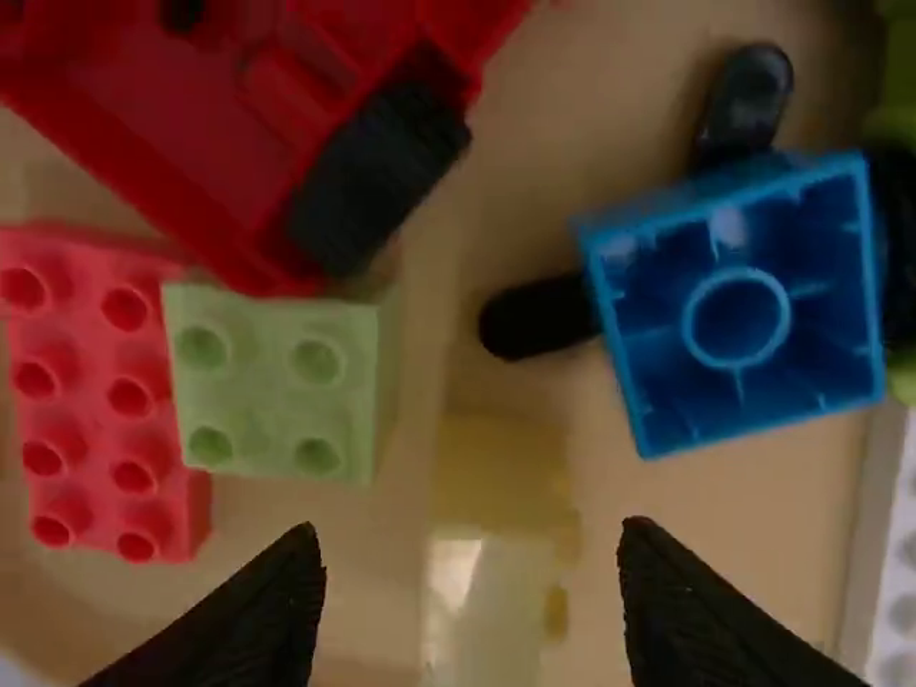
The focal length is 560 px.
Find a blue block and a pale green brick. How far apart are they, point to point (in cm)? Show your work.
Blue block: at (837, 308), depth ≈ 7.2 cm
Pale green brick: at (274, 379), depth ≈ 8.7 cm
Gap across the image ≈ 7.9 cm
Depth gap = 8.7 − 7.2 = 1.5 cm
Total distance = √(gap across the image² + depth gap²) = √(7.9² + 1.5²) = 8.0 cm
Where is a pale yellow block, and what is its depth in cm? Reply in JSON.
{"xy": [503, 481], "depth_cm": 9.1}
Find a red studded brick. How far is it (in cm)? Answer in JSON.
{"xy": [108, 388], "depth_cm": 9.8}
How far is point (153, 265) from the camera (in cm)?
9.0
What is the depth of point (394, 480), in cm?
11.9
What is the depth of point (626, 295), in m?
0.078
